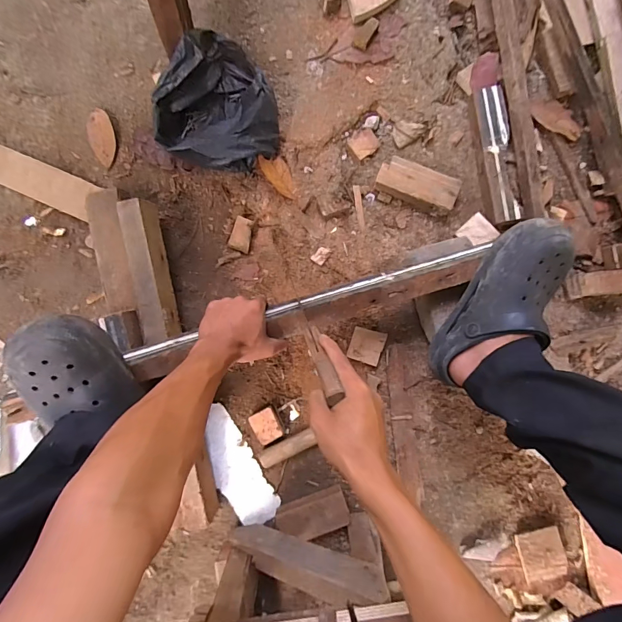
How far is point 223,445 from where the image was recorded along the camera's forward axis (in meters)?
0.67

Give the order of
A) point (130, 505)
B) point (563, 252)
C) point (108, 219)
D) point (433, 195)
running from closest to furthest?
point (130, 505)
point (563, 252)
point (108, 219)
point (433, 195)

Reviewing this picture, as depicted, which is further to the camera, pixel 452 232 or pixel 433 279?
pixel 452 232

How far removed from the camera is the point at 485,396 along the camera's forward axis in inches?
19.53

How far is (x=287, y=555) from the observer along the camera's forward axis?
55.0cm

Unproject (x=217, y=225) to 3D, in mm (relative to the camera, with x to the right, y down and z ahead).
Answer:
(-169, -153, 674)

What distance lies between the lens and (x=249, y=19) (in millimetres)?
688

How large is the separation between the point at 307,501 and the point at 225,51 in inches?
30.59

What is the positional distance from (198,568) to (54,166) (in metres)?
0.74

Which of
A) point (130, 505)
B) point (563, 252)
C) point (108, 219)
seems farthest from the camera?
point (108, 219)

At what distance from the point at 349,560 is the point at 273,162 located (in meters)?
0.65

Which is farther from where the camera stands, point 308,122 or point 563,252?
point 308,122

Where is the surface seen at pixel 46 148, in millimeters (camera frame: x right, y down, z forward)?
(-461, -283, 655)

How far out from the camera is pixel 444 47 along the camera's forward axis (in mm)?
705

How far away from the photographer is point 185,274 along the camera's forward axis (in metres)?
0.67

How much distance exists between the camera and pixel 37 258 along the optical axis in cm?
65.4

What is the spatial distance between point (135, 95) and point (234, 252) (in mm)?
329

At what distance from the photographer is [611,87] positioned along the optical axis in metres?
0.68

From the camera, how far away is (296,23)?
69.4 centimetres

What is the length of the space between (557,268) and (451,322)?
0.15 metres

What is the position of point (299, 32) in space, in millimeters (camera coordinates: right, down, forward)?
(-21, -512, 691)

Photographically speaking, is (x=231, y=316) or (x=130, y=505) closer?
(x=130, y=505)

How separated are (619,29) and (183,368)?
3.015 feet
